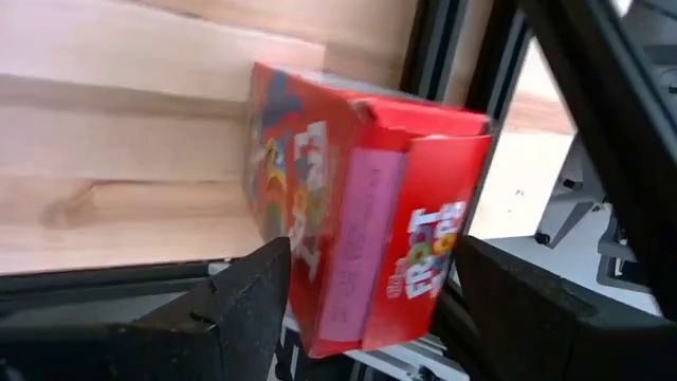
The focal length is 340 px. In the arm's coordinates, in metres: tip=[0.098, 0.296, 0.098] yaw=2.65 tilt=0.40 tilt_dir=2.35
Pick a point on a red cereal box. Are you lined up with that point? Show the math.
Red cereal box: pixel (364, 201)
Where the gripper would land: (377, 249)
Error right in the image: about -0.012 m
Error up in the image: about 0.027 m
Image right, in the arm's axes = (cos(yaw), sin(yaw)) = (cos(2.65), sin(2.65)) = (-0.882, 0.472)
Image up, in the arm's axes = (-sin(yaw), cos(yaw)) = (-0.472, -0.882)
Move = error right * image right + error up * image up = -0.012 * (-0.882, 0.472) + 0.027 * (-0.472, -0.882) = (-0.002, -0.029) m
Goal = tip + move = (0.098, 0.296) + (-0.002, -0.029) = (0.096, 0.267) m
Distance to move = sqrt((-0.002)^2 + (-0.029)^2) = 0.029 m
Lined up (within 0.02 m)? 0.029 >= 0.02, so no
